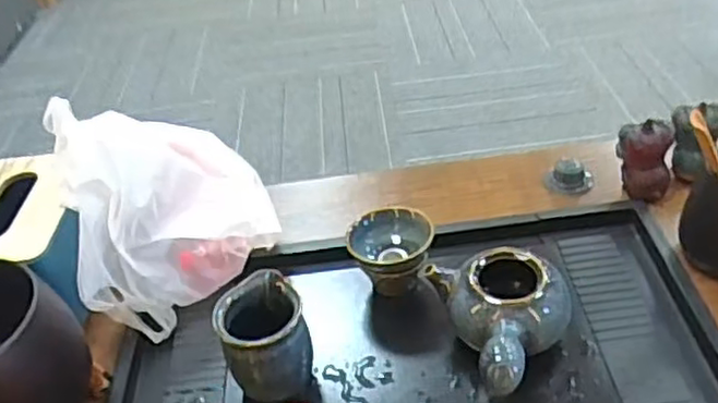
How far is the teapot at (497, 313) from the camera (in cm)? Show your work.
Edge pixels: (431, 264), (502, 397)
Real size: about 11.5 cm
Apparent size = sqrt((502 - 431)^2 + (397 - 264)^2) = 151 px
Focal length: about 730 px
Distance from the camera = focal length * real size / apparent size = 730 * 11.5 / 151 = 55.6 cm
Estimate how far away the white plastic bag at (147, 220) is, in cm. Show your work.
Edge pixels: (158, 121), (158, 343)
Real size: about 19.7 cm
Apparent size = 343 - 121 = 222 px
Distance from the camera = focal length * real size / apparent size = 730 * 19.7 / 222 = 64.8 cm
